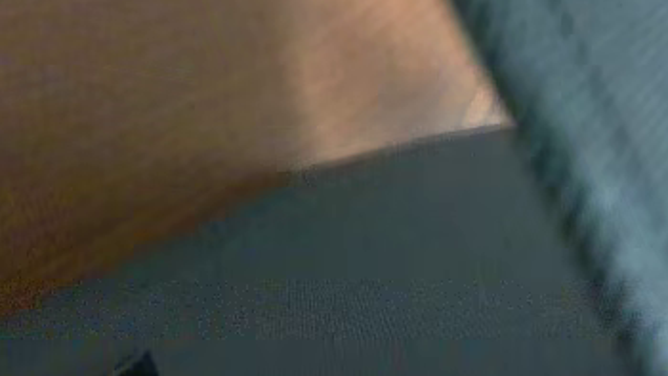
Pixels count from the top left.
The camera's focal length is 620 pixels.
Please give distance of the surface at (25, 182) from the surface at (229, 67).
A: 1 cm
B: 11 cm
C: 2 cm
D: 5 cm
B
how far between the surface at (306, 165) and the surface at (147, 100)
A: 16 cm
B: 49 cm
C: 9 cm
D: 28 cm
C
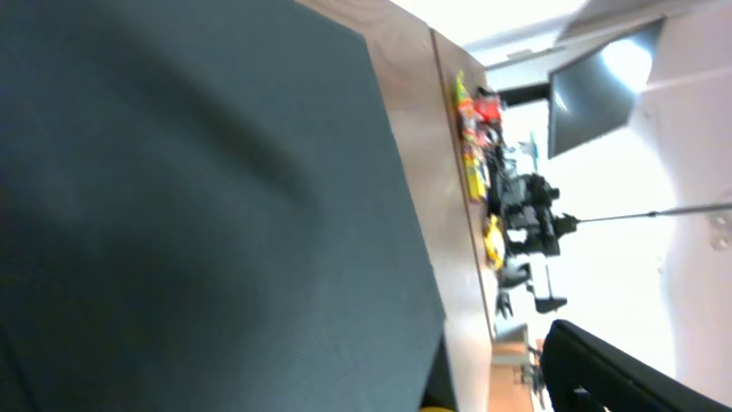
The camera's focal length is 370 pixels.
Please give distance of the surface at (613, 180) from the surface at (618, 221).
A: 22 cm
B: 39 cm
A
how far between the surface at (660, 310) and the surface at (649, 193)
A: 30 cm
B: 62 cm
B
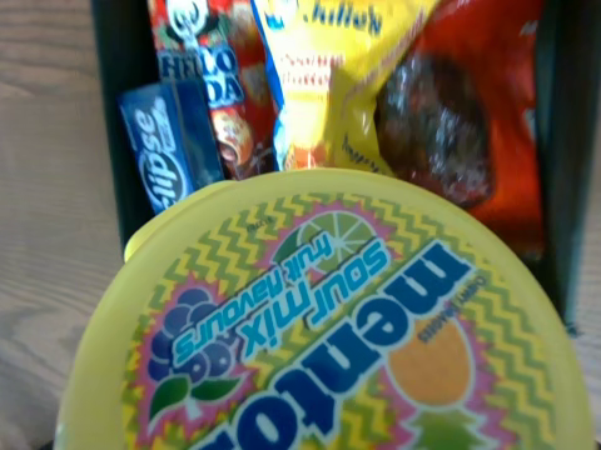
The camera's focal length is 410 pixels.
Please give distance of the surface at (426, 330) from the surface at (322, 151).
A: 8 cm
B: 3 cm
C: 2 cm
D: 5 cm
A
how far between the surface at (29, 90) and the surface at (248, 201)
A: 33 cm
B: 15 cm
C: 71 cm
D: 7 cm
A
